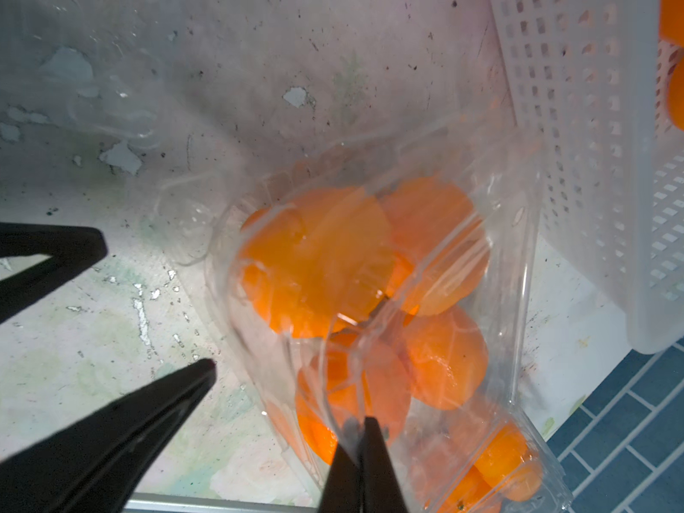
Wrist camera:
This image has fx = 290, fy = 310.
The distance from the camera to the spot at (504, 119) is 20.9 centimetres.
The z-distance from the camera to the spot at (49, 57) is 13.7 centimetres.
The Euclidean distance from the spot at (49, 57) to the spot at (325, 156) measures 13.3 centimetres.
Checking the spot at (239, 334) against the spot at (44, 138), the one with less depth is the spot at (44, 138).
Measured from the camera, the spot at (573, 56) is 14.5 centimetres away.
